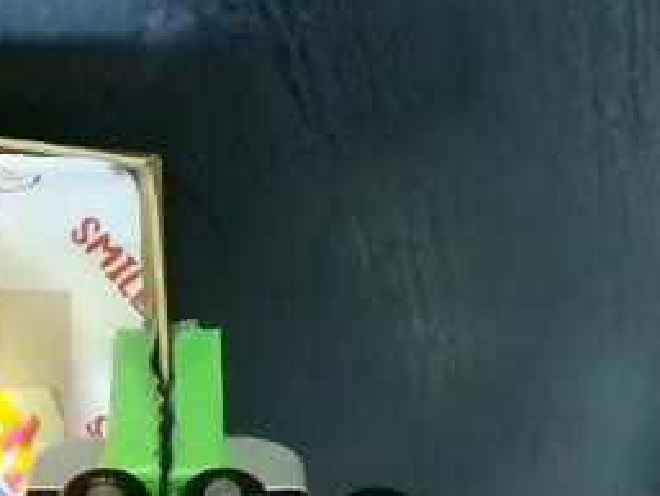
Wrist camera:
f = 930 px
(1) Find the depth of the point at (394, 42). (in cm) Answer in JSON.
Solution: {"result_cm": 17.6}
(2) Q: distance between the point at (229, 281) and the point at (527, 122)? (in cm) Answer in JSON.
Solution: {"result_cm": 7.0}
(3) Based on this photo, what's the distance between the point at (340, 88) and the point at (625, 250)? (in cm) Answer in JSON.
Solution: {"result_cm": 7.6}
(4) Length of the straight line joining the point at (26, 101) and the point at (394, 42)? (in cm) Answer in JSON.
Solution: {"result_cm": 7.3}
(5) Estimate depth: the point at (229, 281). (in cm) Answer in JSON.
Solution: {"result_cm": 19.8}
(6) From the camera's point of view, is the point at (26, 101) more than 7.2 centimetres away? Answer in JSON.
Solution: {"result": true}
